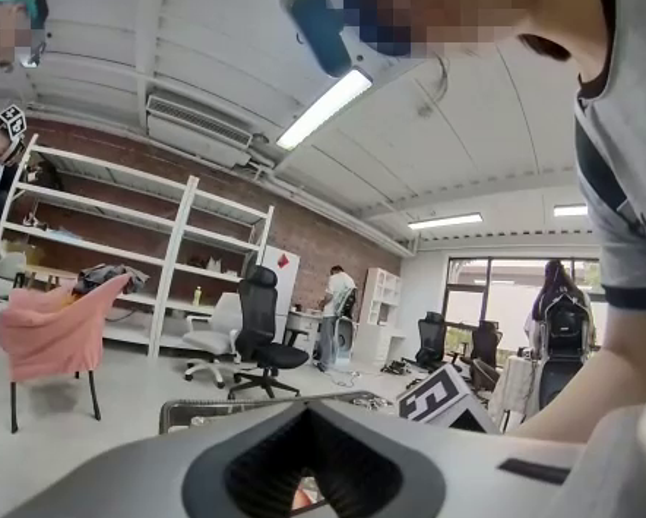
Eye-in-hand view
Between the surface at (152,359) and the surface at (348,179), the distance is 330.3 centimeters.
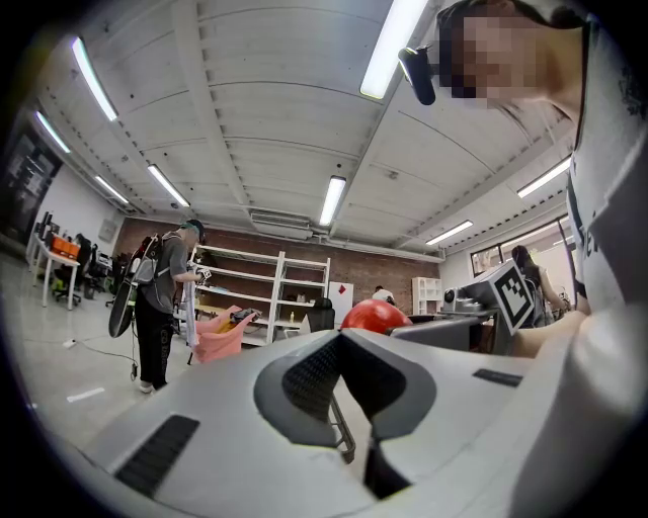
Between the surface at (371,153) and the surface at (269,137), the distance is 117.0 centimeters.
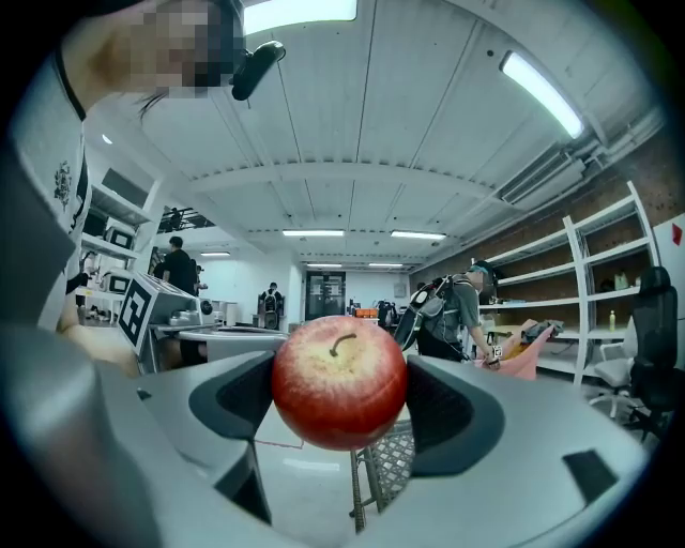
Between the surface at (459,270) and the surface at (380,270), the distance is 233.8 centimeters.
